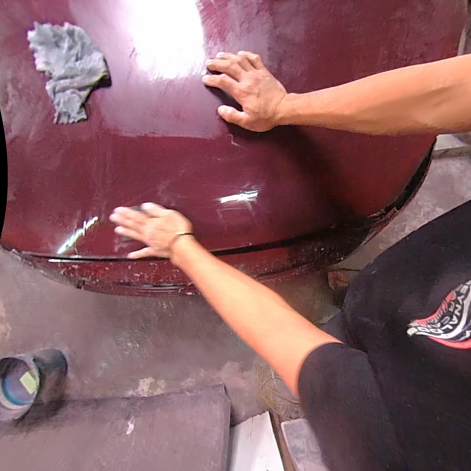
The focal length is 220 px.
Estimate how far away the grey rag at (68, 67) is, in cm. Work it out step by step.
Edge pixels: (48, 23), (81, 121)
Actual size ~ 20.6 cm
Size in pixels = sqrt((81 - 48)**2 + (121 - 23)**2) = 103 px
Distance = focal length * actual size / size in pixels = 220 * 20.6 / 103 = 44.0 cm
